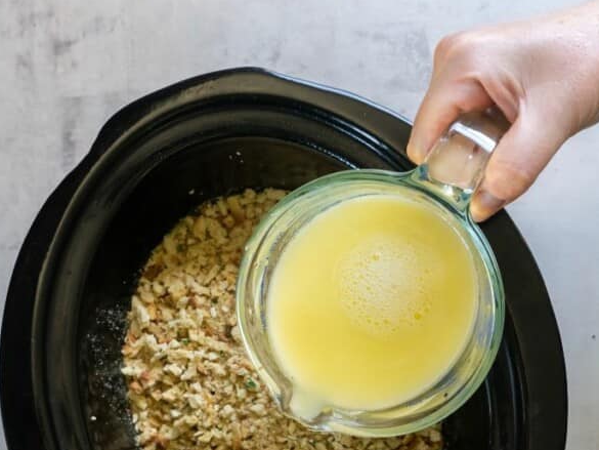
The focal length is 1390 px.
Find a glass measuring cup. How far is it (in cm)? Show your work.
Pixel: (422, 189)
Edges: (302, 422), (475, 113)
Size in pixels = sqrt((475 - 302)**2 + (422 - 113)**2) = 354 px
Real size ~ 16.2 cm
Distance from the camera = focal length * real size / size in pixels = 1390 * 16.2 / 354 = 63.6 cm
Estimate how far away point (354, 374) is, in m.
0.634
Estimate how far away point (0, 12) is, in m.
0.770
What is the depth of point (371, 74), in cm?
76.3
